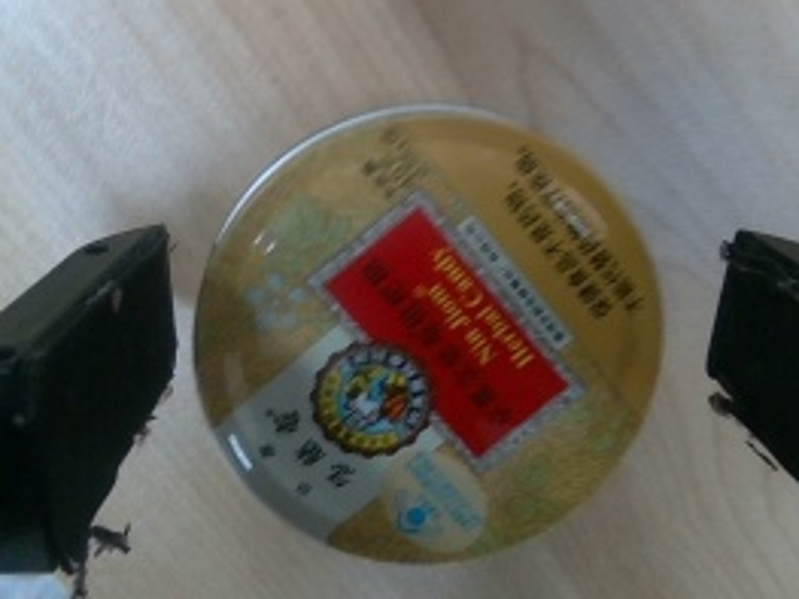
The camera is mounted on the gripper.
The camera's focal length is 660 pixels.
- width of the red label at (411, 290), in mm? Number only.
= 14
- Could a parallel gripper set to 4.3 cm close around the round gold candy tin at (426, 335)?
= No.
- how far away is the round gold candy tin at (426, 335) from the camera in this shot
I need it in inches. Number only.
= 3.9
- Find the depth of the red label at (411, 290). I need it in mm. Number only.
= 97
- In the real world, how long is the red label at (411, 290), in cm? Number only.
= 3.6
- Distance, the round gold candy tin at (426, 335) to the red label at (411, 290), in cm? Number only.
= 0.7
